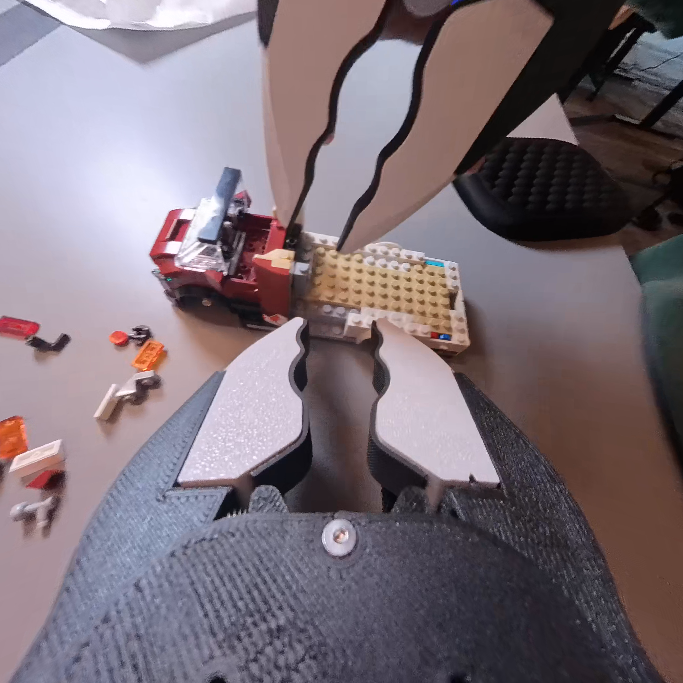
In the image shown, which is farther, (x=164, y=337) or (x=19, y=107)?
(x=19, y=107)

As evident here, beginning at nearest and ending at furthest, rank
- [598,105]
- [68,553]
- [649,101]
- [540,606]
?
[540,606] < [68,553] < [598,105] < [649,101]

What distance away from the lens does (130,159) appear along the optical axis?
0.706ft

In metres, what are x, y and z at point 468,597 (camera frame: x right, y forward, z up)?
(0.019, 0.043, -0.039)

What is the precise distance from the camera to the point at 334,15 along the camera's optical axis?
7.9cm

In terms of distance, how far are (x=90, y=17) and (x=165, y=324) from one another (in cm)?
35.7

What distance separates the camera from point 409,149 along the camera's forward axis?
98mm

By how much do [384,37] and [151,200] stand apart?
0.174 meters

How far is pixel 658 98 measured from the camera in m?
2.463

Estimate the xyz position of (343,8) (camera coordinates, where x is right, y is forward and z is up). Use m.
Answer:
(0.000, 0.078, 0.091)

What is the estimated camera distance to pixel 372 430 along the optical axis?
2.94 inches

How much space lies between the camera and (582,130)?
2092 mm

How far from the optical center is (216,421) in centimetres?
7.6

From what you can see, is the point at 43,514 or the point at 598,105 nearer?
the point at 43,514

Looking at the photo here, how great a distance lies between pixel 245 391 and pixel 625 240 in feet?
7.599

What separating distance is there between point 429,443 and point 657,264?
0.326 meters

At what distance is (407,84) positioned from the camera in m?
0.348
